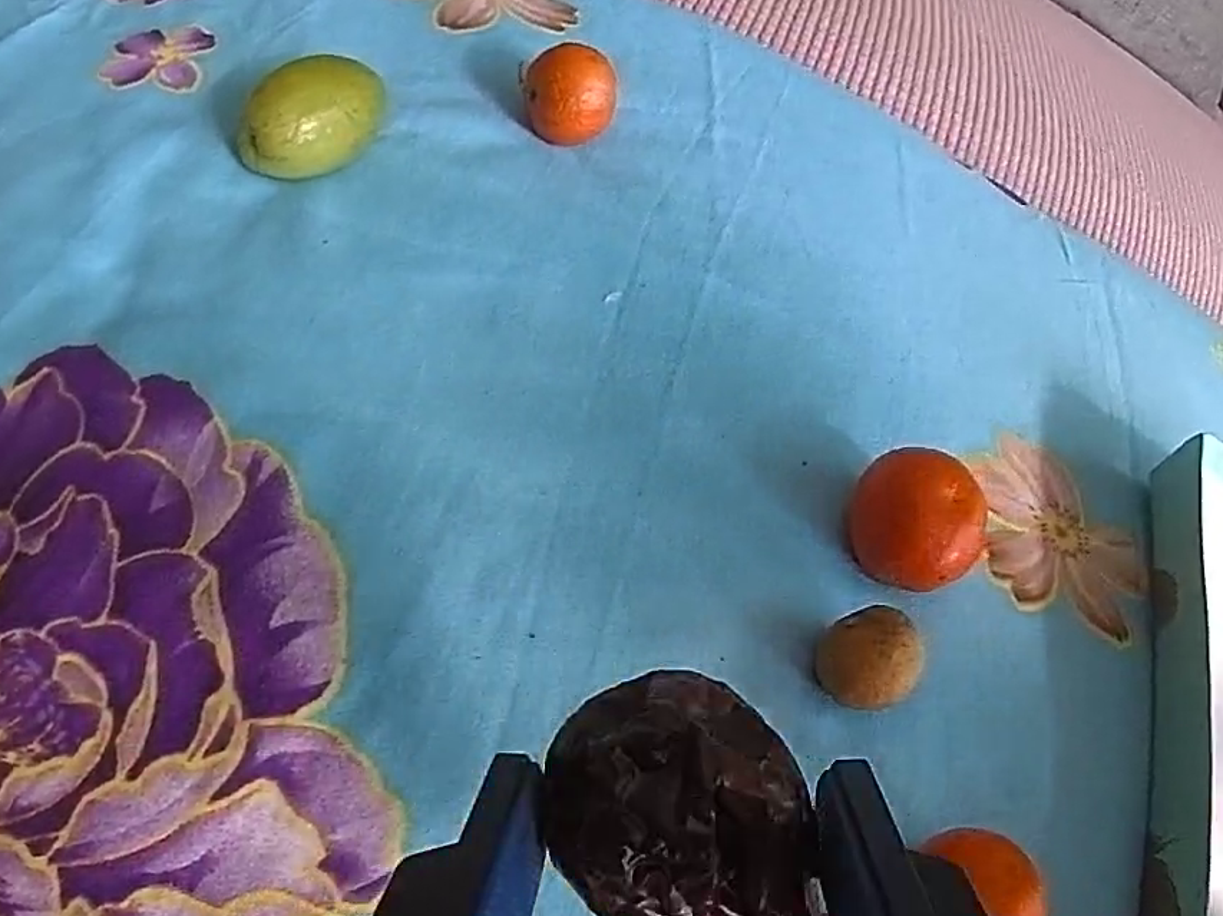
Query: Seen from the camera, which direction should I sweep my arm to get from the small orange at (569, 93) over to the green fruit at (310, 113): right or left?
Result: left
Query: Which side edge of the image, right or left, would the small brown fruit at (868, 657) reach if pushed sideways along the longest route out?
Result: left
Query: Panning which way, left or right, would be sensible if you want the green fruit at (310, 113) centred in the shot?
Result: left
Query: From the camera's view, is the claim 'the large orange at (919, 516) is not right of the small orange at (569, 93)' mistaken?
Result: yes
Query: Which one, the dark wrinkled date or the large orange at (919, 516), is not the rightmost of the two?
Result: the dark wrinkled date
Query: A curtain is lowered over the photo from its top edge. Which of the small orange at (569, 93) or the large orange at (919, 516) gets covered first?
Result: the small orange
